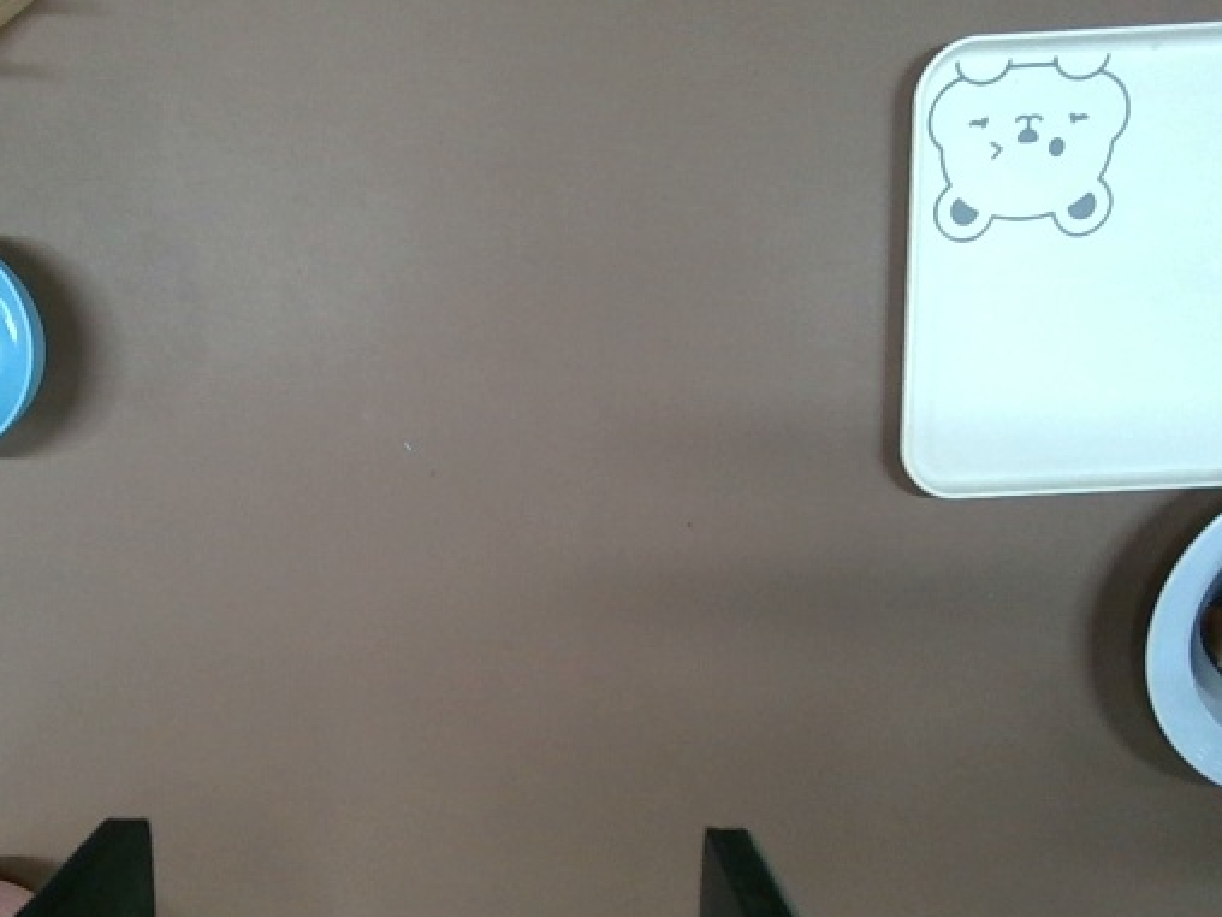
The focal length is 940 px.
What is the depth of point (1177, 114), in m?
0.54
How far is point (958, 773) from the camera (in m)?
0.62
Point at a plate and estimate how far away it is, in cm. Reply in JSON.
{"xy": [1199, 708], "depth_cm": 58.2}
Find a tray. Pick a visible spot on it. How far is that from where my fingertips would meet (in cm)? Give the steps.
Where the fingertips would meet: at (430, 878), depth ≈ 16.4 cm
Tray: at (1076, 297), depth ≈ 55.9 cm
Ahead = object depth - fingertip depth = 55.9 - 16.4 = 39.5 cm
Right of the fingertips ≈ 36.6 cm
Down from the fingertips ≈ -20.0 cm
Distance = √(ahead² + right² + down²) = √(39.5² + 36.6² + (-20.0)²) = 57.4 cm
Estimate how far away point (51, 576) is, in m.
0.61
